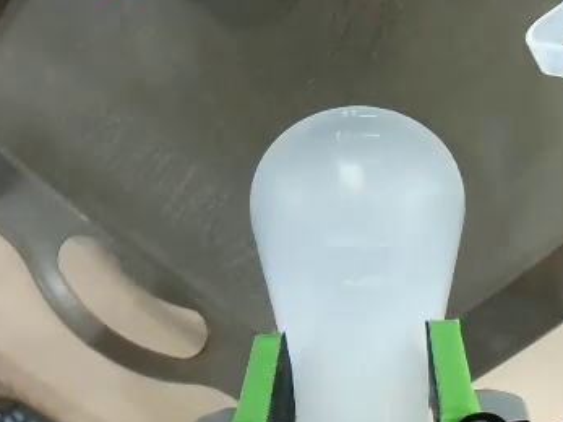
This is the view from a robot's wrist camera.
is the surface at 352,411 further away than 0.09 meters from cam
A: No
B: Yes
B
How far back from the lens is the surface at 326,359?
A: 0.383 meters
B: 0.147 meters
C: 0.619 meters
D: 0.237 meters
B
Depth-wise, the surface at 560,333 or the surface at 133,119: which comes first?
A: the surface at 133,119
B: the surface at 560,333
A
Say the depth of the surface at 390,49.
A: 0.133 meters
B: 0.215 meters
B
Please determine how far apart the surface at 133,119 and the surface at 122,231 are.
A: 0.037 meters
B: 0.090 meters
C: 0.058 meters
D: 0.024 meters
C
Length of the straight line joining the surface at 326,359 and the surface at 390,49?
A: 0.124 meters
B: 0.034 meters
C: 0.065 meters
A
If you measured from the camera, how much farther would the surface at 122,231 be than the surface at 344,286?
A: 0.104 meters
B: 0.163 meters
A
